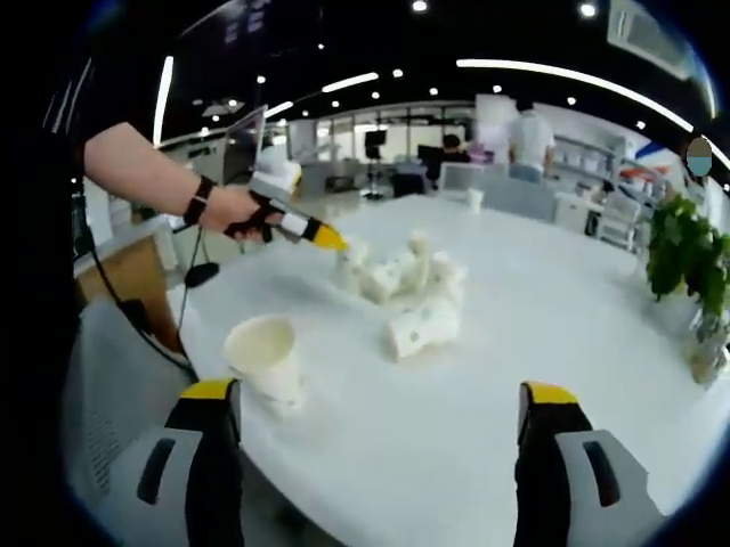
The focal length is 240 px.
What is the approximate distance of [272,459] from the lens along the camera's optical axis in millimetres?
163

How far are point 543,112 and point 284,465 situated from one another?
5.404m

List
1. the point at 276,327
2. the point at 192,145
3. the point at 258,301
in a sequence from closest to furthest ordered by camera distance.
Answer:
the point at 276,327 < the point at 258,301 < the point at 192,145

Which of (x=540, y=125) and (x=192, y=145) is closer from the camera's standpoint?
(x=540, y=125)

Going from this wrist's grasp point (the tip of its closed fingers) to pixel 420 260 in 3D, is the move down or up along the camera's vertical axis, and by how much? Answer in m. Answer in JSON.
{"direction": "up", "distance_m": 0.084}

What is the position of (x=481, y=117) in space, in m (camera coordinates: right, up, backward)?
(2.097, 3.228, -3.794)

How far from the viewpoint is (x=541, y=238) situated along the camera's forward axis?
27.36 inches

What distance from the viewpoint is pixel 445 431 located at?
0.196 m

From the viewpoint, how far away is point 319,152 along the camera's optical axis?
492.4cm

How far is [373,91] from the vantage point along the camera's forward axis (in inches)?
172.68

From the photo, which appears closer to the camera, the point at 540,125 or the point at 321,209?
the point at 540,125

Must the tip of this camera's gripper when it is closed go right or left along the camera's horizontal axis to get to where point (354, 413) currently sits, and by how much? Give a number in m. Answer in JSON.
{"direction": "left", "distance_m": 0.036}

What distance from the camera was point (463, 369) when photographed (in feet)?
0.865

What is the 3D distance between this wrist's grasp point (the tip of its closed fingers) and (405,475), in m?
0.122

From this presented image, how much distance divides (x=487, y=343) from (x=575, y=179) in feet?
15.859

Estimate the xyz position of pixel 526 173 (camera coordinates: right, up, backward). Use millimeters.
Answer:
(1417, 992, -1850)

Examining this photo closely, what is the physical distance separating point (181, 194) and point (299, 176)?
18.3 cm

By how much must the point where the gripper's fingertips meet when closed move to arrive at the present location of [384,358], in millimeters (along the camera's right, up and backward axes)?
(-3, -45, -160)

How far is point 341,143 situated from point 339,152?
0.234m

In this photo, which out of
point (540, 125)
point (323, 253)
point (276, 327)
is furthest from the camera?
point (540, 125)

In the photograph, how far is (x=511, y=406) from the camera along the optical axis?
0.209 m

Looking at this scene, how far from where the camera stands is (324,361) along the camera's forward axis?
28.1 cm

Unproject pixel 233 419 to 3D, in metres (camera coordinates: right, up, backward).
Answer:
(-0.058, -0.057, -0.071)

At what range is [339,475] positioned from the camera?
0.515 ft

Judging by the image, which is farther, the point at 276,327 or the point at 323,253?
the point at 323,253

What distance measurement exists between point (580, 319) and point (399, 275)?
34.5cm

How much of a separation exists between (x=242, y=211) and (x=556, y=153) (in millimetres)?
5028
